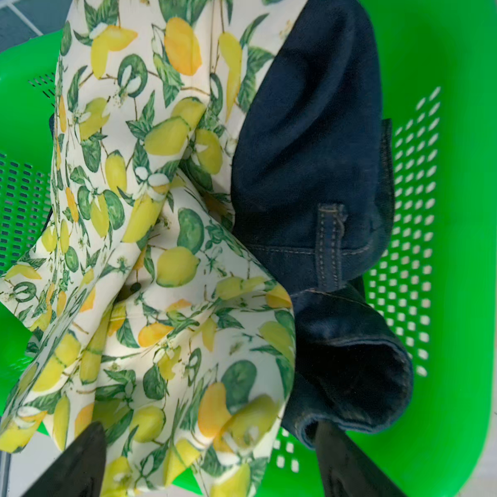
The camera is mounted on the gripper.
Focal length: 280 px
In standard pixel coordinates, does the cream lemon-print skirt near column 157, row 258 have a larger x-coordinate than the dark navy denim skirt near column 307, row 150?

no

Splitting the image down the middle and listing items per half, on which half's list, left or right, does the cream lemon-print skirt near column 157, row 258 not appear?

right

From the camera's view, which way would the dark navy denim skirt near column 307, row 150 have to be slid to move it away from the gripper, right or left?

right

